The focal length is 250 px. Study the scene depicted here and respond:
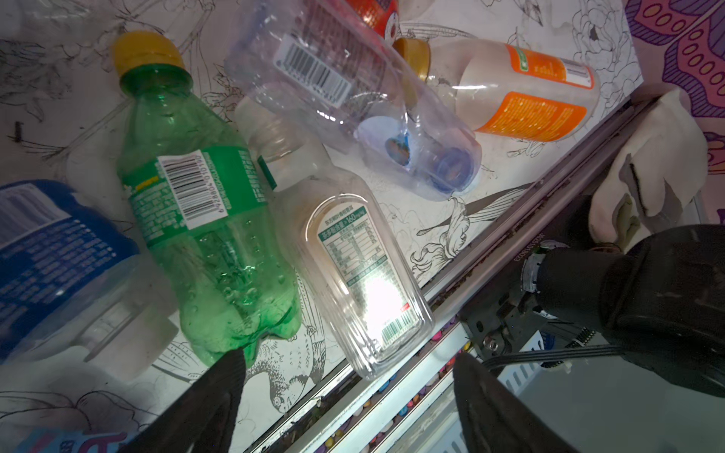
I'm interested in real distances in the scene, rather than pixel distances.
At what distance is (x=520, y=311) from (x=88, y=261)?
317 millimetres

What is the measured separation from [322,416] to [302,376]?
4.2 cm

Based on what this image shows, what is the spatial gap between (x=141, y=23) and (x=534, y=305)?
14.74 inches

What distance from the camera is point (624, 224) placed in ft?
0.89

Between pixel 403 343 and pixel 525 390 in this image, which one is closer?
pixel 403 343

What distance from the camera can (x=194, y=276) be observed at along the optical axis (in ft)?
0.38

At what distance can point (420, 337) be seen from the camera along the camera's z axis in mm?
149

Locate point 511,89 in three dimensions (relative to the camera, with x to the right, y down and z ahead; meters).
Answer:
(0.114, -0.088, 0.179)

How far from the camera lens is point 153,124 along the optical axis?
0.381ft

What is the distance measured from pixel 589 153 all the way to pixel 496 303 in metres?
0.21

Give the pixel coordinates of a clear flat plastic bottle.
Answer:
(352,266)

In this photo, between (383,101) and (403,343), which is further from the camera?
(403,343)

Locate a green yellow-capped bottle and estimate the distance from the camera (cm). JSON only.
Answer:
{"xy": [204, 220], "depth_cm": 11.5}

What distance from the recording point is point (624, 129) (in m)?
0.31

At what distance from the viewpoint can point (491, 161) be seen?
24.5cm

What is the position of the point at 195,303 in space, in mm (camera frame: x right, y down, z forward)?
(-71, 35, 117)

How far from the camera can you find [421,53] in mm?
170

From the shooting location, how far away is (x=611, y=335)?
0.18 meters

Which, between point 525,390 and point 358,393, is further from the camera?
point 525,390
